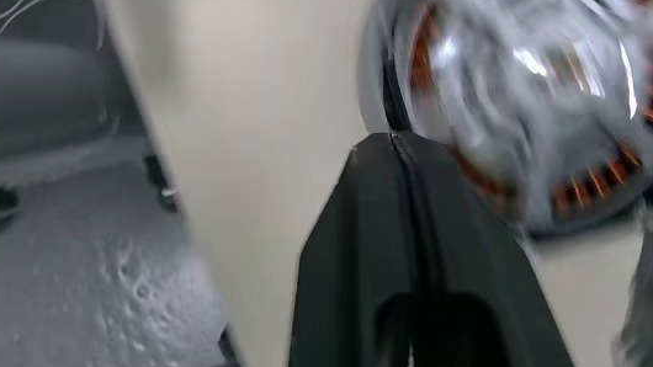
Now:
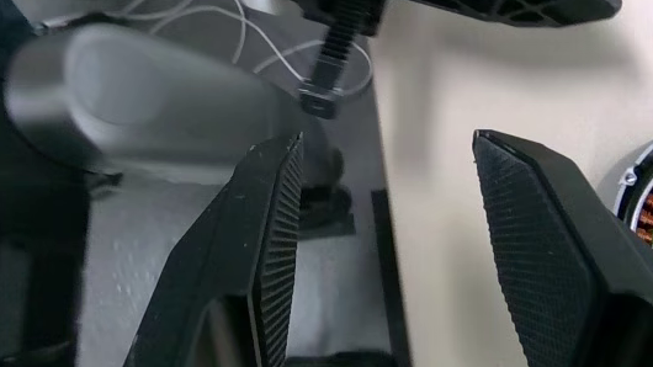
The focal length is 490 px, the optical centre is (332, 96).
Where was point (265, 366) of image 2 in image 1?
on the gripper
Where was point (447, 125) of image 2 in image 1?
[194, 31]
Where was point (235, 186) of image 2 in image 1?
on the gripper
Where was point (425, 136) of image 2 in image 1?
[171, 51]
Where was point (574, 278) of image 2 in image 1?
on the gripper
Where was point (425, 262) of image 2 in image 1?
[200, 193]
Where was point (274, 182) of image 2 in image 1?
on the gripper
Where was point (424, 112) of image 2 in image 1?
[165, 24]
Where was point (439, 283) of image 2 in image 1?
[219, 211]
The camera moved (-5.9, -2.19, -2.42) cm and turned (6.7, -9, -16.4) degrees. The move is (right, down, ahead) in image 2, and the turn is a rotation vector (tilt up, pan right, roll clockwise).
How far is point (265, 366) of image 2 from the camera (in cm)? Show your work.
Match in image 1: it moves with the camera, so can't triangulate
Estimated depth ≈ 6.4 cm
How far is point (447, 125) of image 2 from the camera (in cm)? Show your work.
Match in image 1: (194, 31)
Lens distortion: small
Corrected for the turn = (194, 31) rotated by (-6.7, 9, 16.4) degrees = (289, 65)
Shift in x = 289 - 447 = -158 px
Pixels from centre = 289 - 332 = -43 px
Depth = (focal length * move right - pixels from centre * move ahead) / shift = (490 * (-5.9) - (-43) * (-2.42)) / (-158) = (-2891 - 104.06) / (-158) = -2995.06 / (-158) = 19.0 cm
